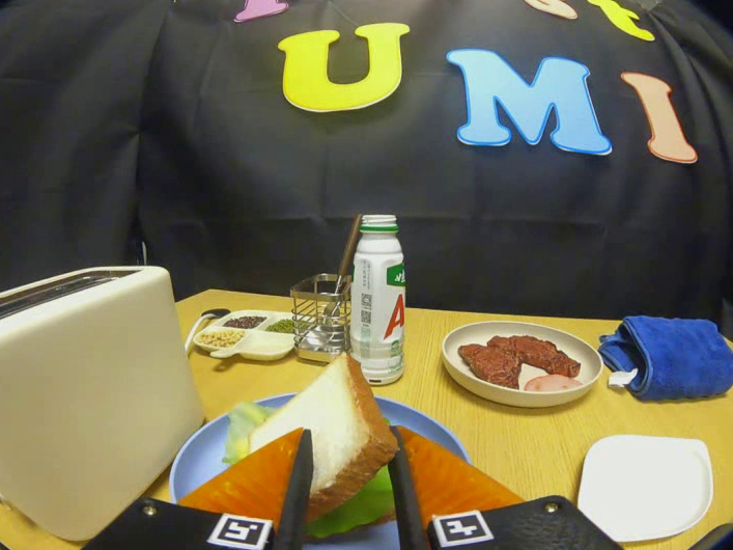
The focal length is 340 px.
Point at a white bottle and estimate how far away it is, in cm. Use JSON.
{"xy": [377, 262], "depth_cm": 35.1}
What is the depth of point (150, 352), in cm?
20.7
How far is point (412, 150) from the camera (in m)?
0.641
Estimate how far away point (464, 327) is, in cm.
48.1
